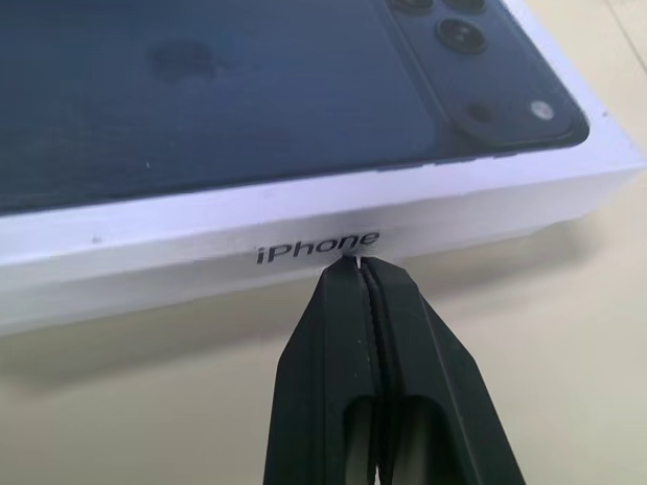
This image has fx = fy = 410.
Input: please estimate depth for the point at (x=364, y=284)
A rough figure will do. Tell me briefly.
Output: Maybe 3 inches.
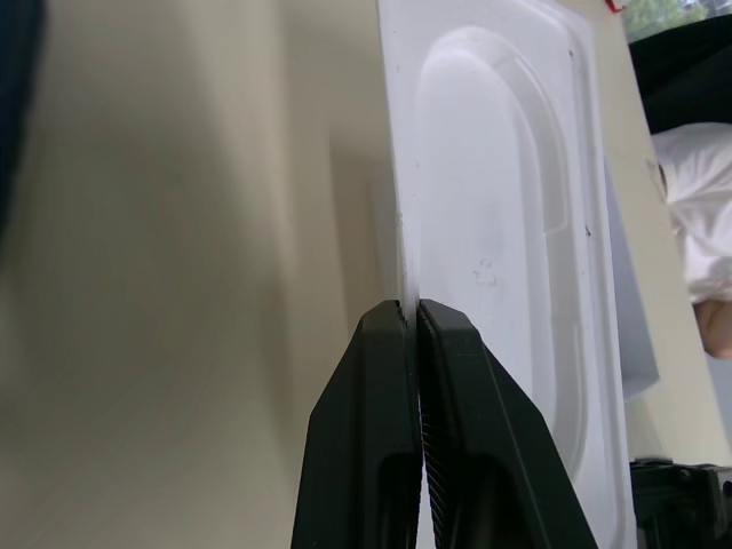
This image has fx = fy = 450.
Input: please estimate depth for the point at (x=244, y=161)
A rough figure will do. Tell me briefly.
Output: Maybe 6 inches.
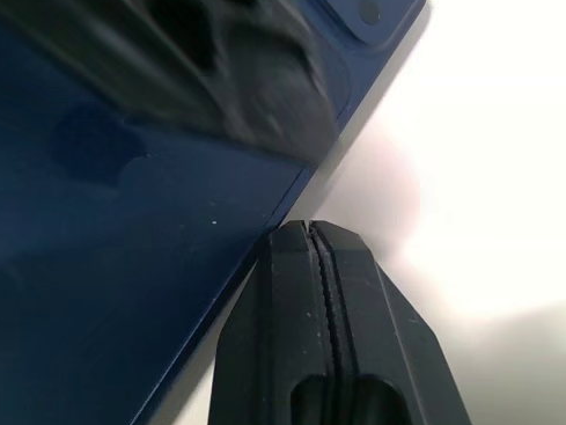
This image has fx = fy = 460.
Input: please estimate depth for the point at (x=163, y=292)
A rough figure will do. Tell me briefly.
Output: Maybe 3 inches.
